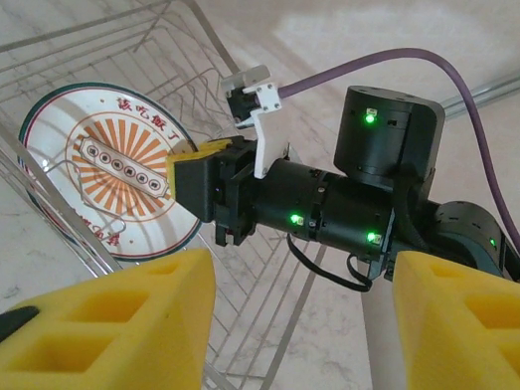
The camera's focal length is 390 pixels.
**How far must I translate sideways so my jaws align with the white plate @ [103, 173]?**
Left: 19.2 centimetres

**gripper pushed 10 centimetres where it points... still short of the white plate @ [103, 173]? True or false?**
True

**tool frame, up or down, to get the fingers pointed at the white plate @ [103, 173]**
Down

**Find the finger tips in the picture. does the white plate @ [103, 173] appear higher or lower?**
Higher

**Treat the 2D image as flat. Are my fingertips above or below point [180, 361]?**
Above

